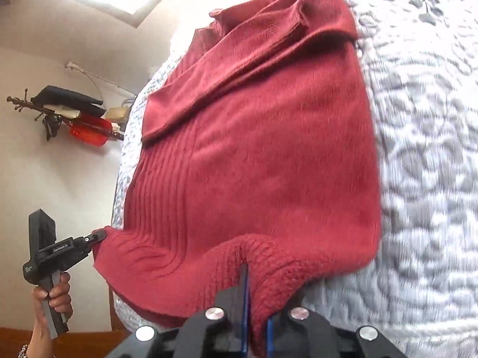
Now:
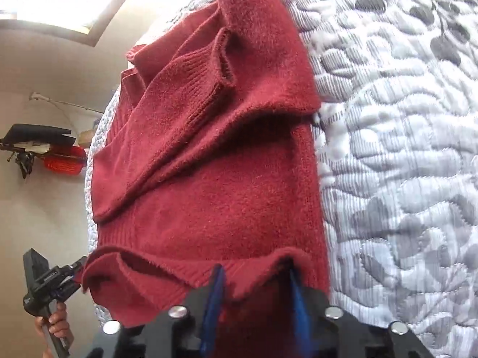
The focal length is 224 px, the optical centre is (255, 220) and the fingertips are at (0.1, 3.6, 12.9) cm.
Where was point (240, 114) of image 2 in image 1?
[311, 37]
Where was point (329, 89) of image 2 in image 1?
[363, 32]
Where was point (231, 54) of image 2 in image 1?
[305, 12]
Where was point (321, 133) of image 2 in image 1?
[359, 51]
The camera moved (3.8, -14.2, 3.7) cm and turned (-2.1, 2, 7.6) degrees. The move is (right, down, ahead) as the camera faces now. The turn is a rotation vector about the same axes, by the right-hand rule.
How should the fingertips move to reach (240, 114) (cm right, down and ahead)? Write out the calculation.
In image 1: (311, 37)
Lens distortion: too large to triangulate
Depth: about 12.5 cm
Right of the camera: about -0.9 cm
Down from the camera: about -6.5 cm
Offset = (right, down, depth) - fingertips = (-0.9, -6.5, 12.5) - (0.1, 3.6, 12.9) = (-1.0, -10.1, -0.4) cm
Would the fingertips close on that exact spot? no
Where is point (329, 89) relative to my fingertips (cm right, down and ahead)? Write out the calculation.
In image 1: (363, 32)
Lens distortion: too large to triangulate
Depth: about 11.1 cm
Right of the camera: about 4.4 cm
Down from the camera: about -7.8 cm
Offset = (right, down, depth) - fingertips = (4.4, -7.8, 11.1) - (0.1, 3.6, 12.9) = (4.3, -11.4, -1.8) cm
Would the fingertips close on that exact spot? no
